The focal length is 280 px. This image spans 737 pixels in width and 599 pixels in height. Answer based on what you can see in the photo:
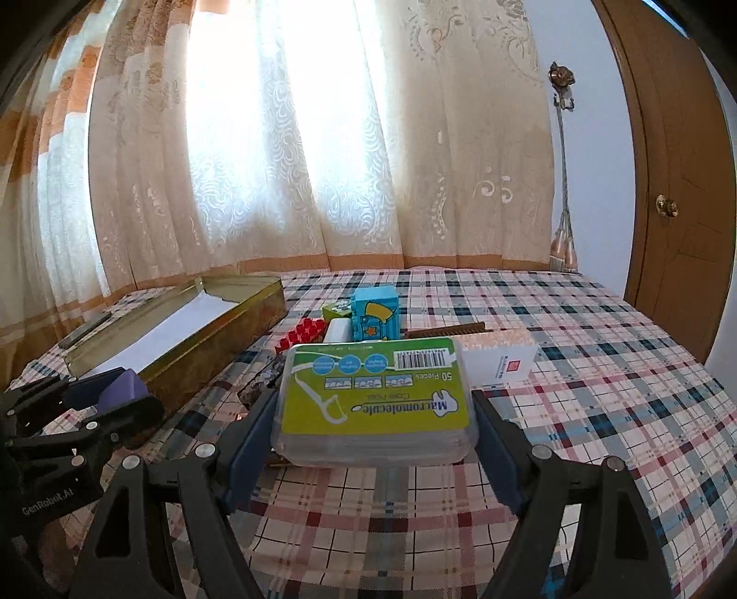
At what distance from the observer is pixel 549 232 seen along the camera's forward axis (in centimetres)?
46.8

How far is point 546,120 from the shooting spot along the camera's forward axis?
0.36 m

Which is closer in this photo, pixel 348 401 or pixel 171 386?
pixel 348 401

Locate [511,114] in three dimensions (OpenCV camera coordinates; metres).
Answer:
(0.250, -0.362, 0.364)

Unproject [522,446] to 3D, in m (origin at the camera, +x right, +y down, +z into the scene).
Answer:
(0.047, 0.041, 0.074)

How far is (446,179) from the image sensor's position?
1.472ft

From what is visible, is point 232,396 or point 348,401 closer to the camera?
point 348,401

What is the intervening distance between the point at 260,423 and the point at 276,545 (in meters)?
0.09

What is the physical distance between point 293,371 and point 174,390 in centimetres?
17.6

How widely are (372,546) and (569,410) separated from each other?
0.581ft

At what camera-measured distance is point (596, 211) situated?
474 mm

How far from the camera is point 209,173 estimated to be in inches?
18.19

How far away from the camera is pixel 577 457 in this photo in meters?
0.14

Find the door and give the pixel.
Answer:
[681, 184]

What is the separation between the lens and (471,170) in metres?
0.43

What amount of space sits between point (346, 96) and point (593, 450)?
1.885 ft

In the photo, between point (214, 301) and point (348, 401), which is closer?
point (348, 401)

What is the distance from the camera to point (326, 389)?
107 millimetres
